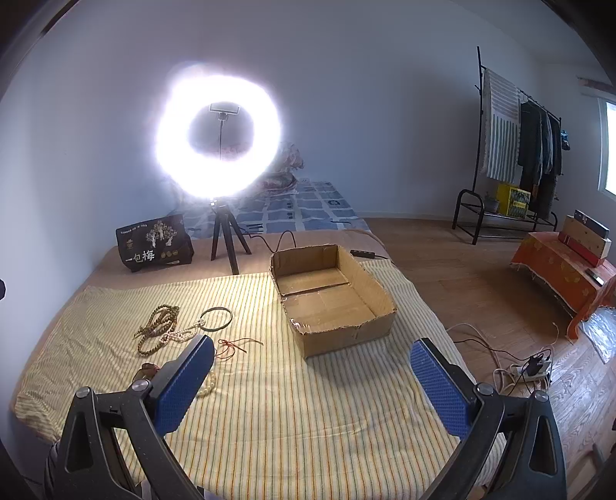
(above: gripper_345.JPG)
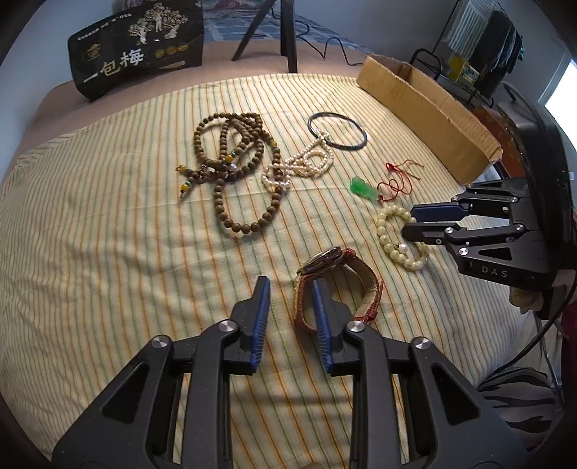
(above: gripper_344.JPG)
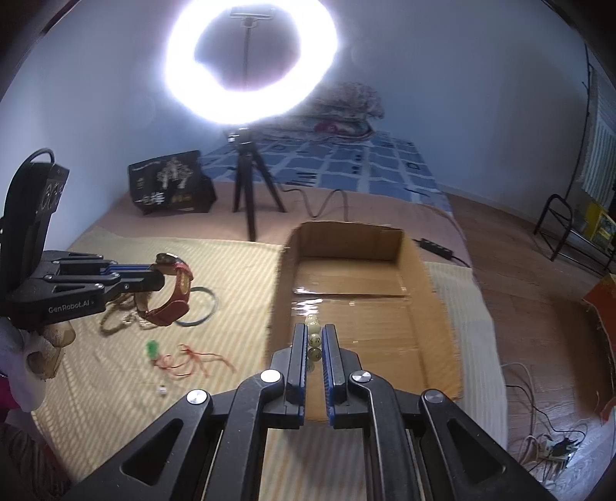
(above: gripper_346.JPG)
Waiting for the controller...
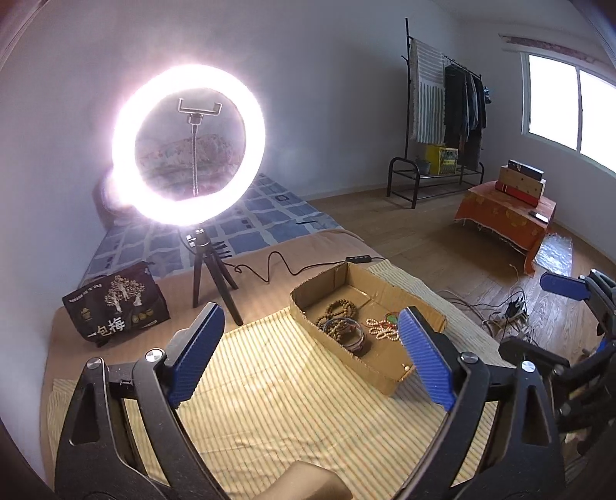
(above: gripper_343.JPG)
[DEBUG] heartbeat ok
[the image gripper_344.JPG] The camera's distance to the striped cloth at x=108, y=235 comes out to 5 inches.
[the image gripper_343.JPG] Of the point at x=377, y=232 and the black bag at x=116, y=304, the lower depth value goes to the black bag at x=116, y=304.
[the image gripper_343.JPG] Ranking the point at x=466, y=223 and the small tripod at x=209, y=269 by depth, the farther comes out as the point at x=466, y=223.
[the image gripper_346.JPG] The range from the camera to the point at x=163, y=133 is 27 inches.
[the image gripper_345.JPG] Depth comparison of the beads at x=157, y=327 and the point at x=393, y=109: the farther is the point at x=393, y=109.
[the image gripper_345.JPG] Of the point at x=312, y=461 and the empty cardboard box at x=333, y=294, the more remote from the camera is the empty cardboard box at x=333, y=294.
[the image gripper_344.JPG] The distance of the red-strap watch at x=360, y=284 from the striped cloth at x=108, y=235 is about 8 inches.
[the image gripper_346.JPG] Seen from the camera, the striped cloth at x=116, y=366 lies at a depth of 9 inches.
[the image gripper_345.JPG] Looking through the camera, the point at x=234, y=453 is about 9 inches away.
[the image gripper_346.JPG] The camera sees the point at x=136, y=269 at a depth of 7 inches.
